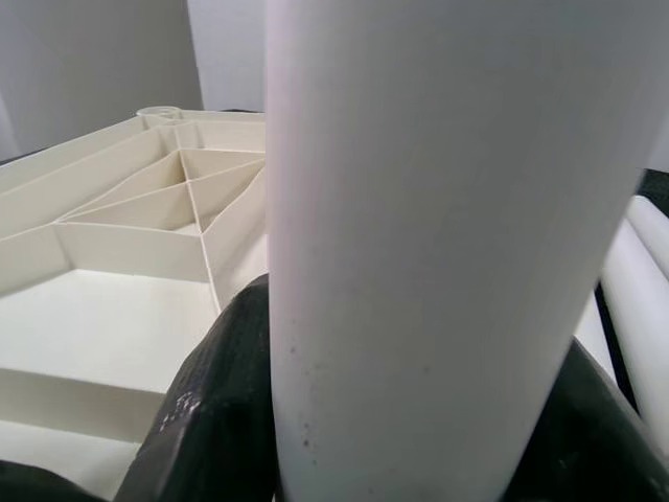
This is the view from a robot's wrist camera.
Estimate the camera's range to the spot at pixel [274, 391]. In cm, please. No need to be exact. 6
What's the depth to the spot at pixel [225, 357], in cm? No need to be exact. 6
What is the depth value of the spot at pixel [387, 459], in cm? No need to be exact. 5
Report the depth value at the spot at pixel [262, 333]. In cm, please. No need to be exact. 6
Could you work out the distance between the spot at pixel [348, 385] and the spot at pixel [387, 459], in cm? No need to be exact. 1
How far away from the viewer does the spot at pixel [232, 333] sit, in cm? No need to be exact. 6
